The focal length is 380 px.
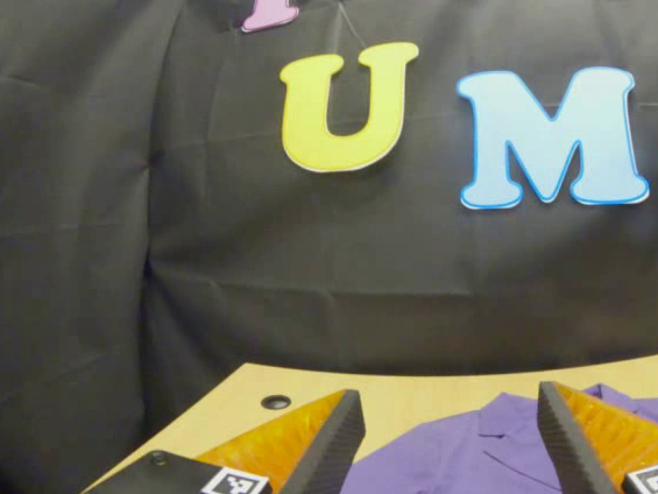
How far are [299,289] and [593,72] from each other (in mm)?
893

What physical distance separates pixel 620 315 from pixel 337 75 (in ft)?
3.041

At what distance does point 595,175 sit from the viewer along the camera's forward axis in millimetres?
610

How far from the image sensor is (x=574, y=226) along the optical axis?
639 millimetres

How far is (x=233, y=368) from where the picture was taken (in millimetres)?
986

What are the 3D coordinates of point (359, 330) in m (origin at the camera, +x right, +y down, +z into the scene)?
(0.062, 0.215, 0.835)

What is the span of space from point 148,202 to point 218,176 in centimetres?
29.0

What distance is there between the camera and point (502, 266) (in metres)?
0.705

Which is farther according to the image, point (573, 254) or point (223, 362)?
point (223, 362)

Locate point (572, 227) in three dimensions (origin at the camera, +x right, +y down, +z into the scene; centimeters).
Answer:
(49.1, -4.0, 64.1)

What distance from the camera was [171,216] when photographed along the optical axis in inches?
39.77

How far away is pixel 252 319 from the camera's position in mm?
939

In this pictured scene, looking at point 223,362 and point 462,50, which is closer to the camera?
point 462,50

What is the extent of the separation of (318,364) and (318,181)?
49.3 centimetres

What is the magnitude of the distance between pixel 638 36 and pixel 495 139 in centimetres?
51.0

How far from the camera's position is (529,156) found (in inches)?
26.11

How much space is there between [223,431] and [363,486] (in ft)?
0.929

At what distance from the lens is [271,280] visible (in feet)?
2.971

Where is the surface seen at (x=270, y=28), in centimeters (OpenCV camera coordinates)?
(-22.0, -68.2, 89.4)

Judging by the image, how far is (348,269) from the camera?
0.832 meters
